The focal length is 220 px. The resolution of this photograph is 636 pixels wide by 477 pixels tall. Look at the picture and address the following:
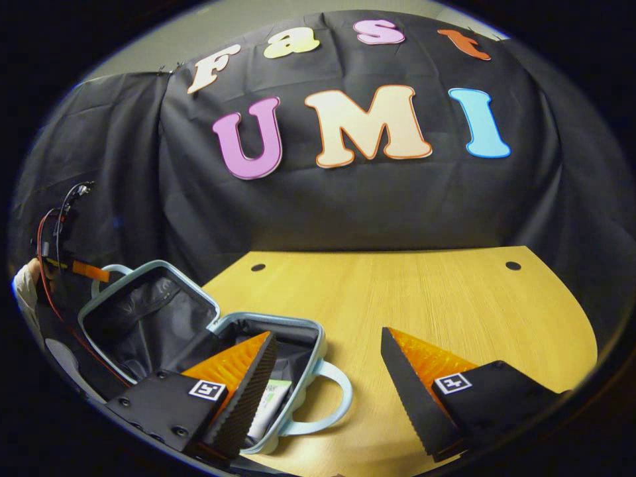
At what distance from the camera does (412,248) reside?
678mm

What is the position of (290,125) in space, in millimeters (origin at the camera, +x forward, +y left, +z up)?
(612, 95, 426)

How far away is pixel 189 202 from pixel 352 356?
902 millimetres

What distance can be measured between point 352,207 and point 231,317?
508mm

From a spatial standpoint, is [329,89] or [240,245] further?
[240,245]

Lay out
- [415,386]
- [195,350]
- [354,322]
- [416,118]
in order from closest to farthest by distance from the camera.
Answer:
[415,386], [195,350], [354,322], [416,118]

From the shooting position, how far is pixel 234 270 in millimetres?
714

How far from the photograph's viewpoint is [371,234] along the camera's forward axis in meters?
0.695

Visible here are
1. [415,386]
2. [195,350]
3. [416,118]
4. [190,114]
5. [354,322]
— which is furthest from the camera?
[190,114]

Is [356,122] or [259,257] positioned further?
[259,257]

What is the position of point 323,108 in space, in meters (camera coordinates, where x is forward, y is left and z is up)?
(0.568, -0.014, 0.479)

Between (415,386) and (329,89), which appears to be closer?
(415,386)

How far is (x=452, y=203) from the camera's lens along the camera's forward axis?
1.929 feet

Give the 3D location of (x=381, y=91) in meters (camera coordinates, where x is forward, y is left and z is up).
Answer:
(0.509, -0.198, 0.548)

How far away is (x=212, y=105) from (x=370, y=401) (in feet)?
3.644

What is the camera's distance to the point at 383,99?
1.711 feet

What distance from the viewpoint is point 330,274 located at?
0.589m

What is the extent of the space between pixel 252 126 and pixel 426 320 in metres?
0.834

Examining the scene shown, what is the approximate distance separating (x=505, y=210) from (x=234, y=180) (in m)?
1.007

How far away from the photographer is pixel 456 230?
2.014ft

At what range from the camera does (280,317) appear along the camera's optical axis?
1.107ft

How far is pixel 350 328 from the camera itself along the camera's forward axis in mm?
381

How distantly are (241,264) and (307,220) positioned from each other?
1.010ft
